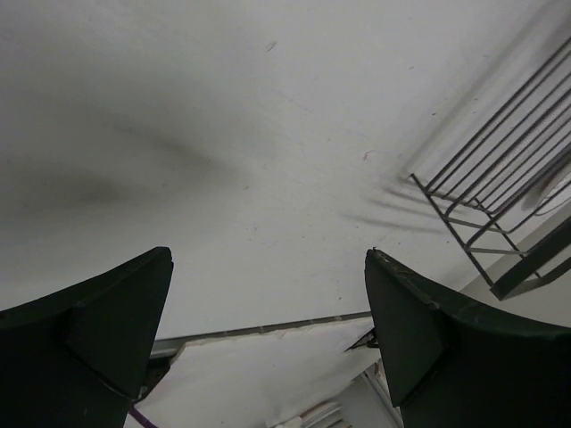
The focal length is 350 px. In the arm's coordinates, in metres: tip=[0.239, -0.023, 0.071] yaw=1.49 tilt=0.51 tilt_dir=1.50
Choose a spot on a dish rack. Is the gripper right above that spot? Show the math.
Dish rack: at (508, 177)
Going straight down, the gripper lands at: (210, 168)
Gap right in the picture ≈ 0.345 m
Gap up in the picture ≈ -0.161 m
Picture right, in the arm's axes = (cos(yaw), sin(yaw)) = (cos(1.49), sin(1.49)) = (0.081, 0.997)
Picture up, in the arm's axes = (-sin(yaw), cos(yaw)) = (-0.997, 0.081)
Move = gap right * picture right + gap up * picture up = 0.345 * (0.081, 0.997) + (-0.161) * (-0.997, 0.081) = (0.188, 0.331) m
Goal = tip + move = (0.239, -0.023) + (0.188, 0.331) = (0.427, 0.308) m
Distance to move = sqrt(0.188^2 + 0.331^2) = 0.381 m
Lined up (within 0.02 m)? 0.381 >= 0.02, so no
